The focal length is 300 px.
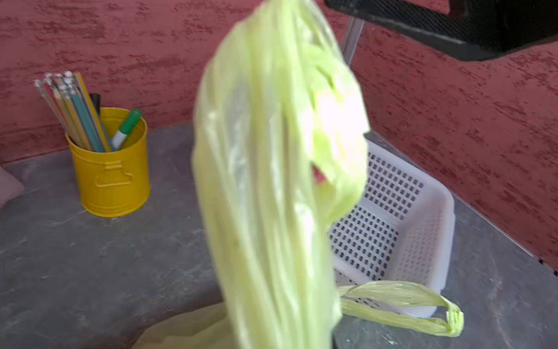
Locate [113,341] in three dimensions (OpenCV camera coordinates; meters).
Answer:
(-0.177, 0.167, 0.366)

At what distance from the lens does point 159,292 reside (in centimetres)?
41.0

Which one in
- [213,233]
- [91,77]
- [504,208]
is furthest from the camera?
[504,208]

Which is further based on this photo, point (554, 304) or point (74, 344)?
point (554, 304)

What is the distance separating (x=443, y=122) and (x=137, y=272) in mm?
702

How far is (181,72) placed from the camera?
23.30 inches

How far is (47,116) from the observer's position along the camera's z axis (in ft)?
1.665

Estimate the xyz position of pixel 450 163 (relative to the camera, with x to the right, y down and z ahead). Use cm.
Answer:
(43.6, -2.6, 73.5)

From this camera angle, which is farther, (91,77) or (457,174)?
(457,174)

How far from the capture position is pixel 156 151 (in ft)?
1.902

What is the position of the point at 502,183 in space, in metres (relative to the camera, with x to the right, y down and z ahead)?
(0.512, 0.019, 0.657)

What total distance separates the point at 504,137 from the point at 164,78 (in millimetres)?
720

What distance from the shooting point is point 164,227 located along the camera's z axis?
474mm

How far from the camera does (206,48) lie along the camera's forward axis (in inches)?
23.12

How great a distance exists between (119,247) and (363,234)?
37.3 cm

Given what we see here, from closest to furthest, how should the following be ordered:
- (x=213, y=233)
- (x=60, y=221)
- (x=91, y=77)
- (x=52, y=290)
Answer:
(x=213, y=233) < (x=52, y=290) < (x=60, y=221) < (x=91, y=77)

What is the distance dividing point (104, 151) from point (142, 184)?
7.3cm

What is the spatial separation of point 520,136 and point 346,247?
45.3 cm

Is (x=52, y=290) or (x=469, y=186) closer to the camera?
(x=52, y=290)

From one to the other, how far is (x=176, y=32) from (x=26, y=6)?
198mm

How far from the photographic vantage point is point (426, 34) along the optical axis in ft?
0.362

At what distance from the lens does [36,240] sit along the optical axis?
0.426 metres

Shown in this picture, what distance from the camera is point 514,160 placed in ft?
2.047
